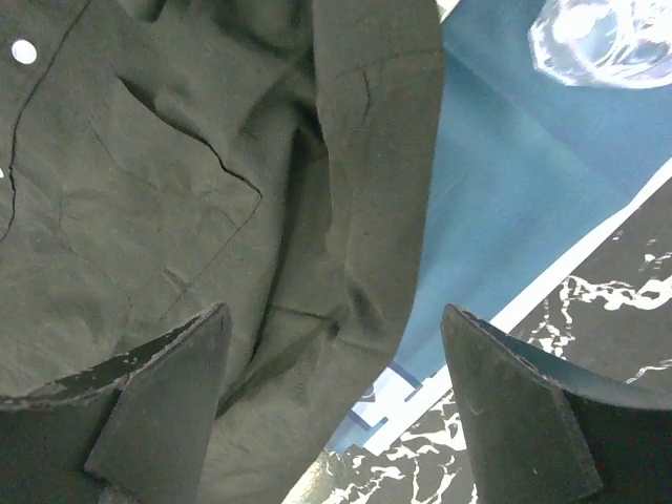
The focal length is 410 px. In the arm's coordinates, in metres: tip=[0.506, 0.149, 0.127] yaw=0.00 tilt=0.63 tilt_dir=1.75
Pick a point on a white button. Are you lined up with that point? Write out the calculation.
White button: at (24, 51)
Spot straight below the gripper: (349, 273)
Offset right in the picture ≈ -0.190 m
Offset up in the picture ≈ 0.112 m
Picture right, in the arm's axes = (cos(yaw), sin(yaw)) = (cos(0.00), sin(0.00)) = (1.000, 0.000)
Picture up, in the arm's axes = (-sin(yaw), cos(yaw)) = (0.000, 1.000)
Move = offset right · picture right + offset up · picture up = -0.190 · (1.000, 0.000) + 0.112 · (0.000, 1.000) = (-0.190, 0.112) m
New position = tip + move = (0.506, 0.149) + (-0.190, 0.112) = (0.316, 0.261) m
Length of the move = √((-0.190)² + 0.112²) = 0.221 m
Lined up (within 0.02 m)? 0.221 ≥ 0.02, so no
